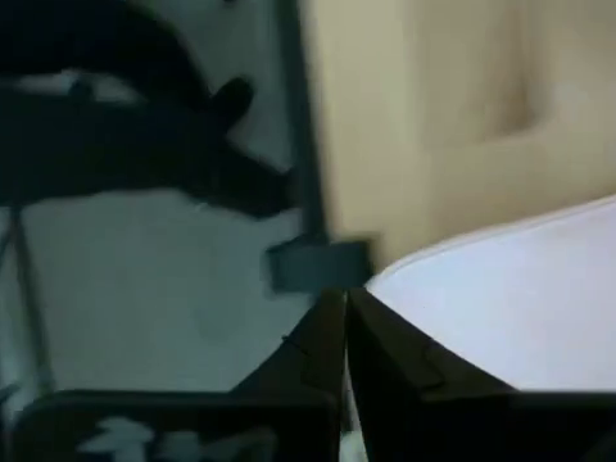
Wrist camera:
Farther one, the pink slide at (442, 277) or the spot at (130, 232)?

the spot at (130, 232)

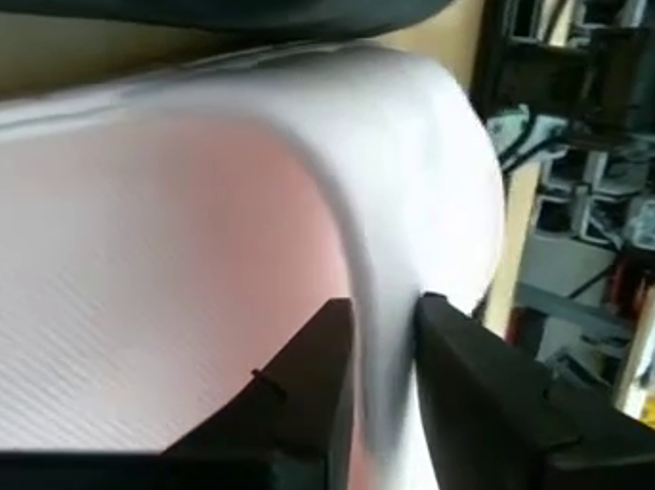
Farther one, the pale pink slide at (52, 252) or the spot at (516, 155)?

the spot at (516, 155)

